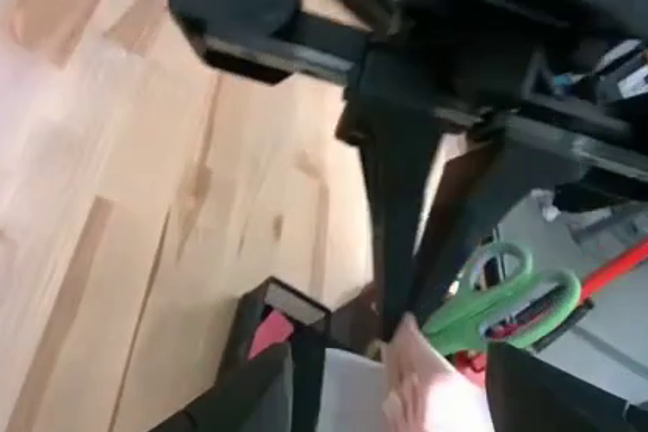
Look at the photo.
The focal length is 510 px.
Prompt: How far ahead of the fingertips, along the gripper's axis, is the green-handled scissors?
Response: 7 in or so.

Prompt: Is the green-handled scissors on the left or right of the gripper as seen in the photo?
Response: For the green-handled scissors, it's right.

